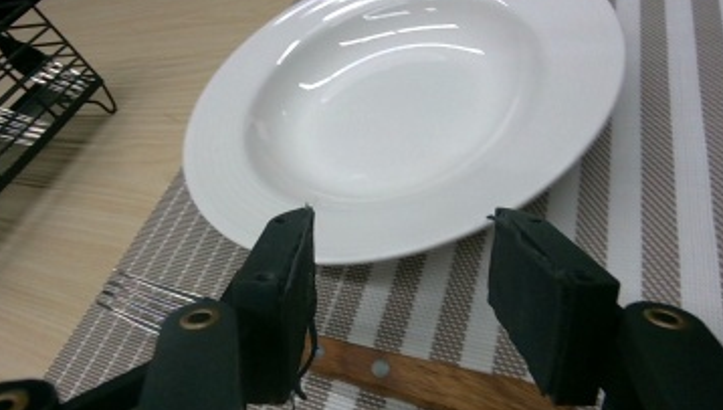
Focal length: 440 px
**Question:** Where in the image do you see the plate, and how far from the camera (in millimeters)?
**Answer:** (412, 101), 241mm

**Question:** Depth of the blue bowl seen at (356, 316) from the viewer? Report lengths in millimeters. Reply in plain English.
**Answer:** I don't see any blue bowl in this image.

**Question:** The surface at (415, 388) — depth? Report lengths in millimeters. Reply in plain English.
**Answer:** The depth is 147mm.

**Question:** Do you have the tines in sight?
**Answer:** Yep

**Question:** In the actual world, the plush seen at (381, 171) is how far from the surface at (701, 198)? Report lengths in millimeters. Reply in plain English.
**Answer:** This photo doesn't show any plush.

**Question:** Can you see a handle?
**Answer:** Yep

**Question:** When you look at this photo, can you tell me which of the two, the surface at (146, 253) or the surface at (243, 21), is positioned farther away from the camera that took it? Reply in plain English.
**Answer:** The farther one is the surface at (243, 21).

